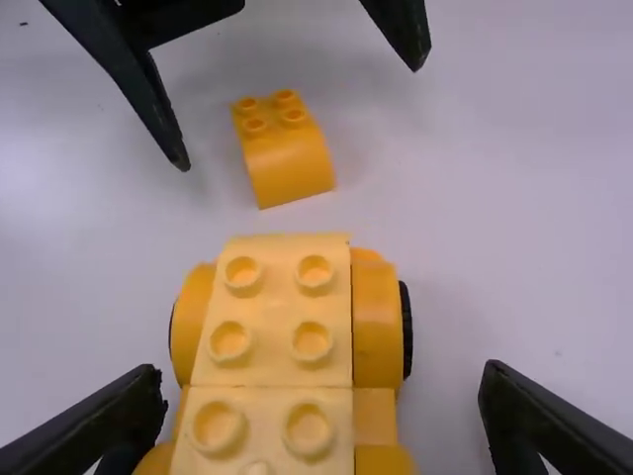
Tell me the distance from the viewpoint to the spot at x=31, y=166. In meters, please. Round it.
0.19 meters

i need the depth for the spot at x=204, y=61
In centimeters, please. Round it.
24 centimeters

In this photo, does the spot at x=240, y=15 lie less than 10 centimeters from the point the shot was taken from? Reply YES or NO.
NO

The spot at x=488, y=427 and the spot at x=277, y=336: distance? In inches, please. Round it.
2 inches

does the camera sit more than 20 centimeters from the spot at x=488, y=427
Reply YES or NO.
NO

